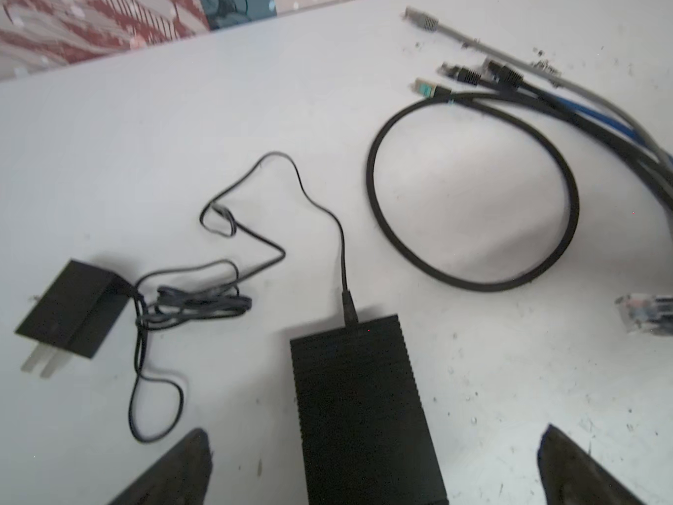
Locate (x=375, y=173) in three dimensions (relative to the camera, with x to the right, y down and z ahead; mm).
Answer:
(36, -64, 288)

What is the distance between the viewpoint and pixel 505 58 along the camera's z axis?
0.357m

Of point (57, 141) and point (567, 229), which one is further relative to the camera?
point (57, 141)

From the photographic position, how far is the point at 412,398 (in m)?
0.176

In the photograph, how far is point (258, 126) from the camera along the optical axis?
0.325m

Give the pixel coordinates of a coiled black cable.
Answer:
(479,285)

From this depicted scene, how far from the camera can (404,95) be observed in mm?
337

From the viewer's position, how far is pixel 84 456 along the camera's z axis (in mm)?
202

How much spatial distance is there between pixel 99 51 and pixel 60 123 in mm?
135

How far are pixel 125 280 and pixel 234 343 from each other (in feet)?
0.274

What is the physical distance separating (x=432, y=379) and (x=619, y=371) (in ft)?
0.403

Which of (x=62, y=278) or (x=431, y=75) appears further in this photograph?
(x=431, y=75)

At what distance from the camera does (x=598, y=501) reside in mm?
64

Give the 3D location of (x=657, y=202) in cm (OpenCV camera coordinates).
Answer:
(27.6, -4.0, 25.5)

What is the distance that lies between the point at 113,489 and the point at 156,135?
26.1 centimetres

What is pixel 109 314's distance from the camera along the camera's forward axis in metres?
0.232

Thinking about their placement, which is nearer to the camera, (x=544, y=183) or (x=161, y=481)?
(x=161, y=481)

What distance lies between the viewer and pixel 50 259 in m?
0.267
